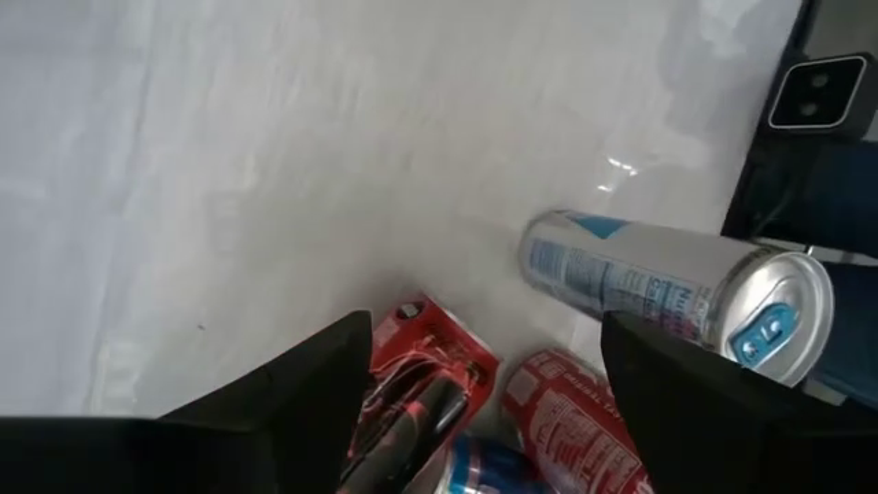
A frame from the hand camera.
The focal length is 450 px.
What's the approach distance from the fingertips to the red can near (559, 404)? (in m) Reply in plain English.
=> The along-axis distance from the fingertips to the red can near (559, 404) works out to 0.092 m.
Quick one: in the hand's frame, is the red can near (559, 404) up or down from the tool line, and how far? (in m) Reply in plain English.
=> The up/down offset of the red can near (559, 404) from the tool axis, in the gripper's own frame, is 0.097 m down.
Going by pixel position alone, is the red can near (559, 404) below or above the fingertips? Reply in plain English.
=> The red can near (559, 404) appears below the fingertips in the image.
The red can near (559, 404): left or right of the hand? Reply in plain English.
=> Compared with the jaws, the red can near (559, 404) is off to the right.
